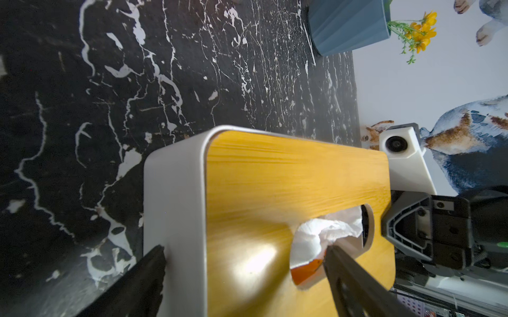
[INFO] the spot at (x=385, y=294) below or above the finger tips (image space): below
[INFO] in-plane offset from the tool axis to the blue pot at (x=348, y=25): 17.7cm to the right; 13.8cm up
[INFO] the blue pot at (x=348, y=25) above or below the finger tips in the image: above
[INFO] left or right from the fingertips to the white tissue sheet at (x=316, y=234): right
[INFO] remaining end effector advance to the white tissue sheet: 1.9cm
